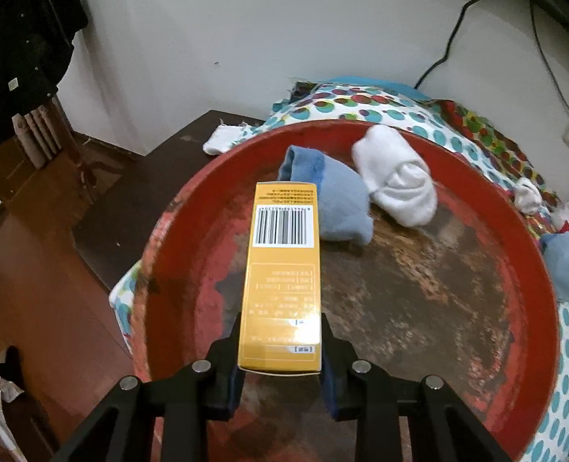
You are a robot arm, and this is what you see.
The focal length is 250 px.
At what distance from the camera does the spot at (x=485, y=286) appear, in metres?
0.155 metres
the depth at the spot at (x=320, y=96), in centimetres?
30.4 centimetres
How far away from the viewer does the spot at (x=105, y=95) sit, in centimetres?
84.8 centimetres
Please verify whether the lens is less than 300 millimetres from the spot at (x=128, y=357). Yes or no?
No
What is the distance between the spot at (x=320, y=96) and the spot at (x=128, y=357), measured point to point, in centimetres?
99.2 centimetres
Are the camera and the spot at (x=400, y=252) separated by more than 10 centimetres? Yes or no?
Yes
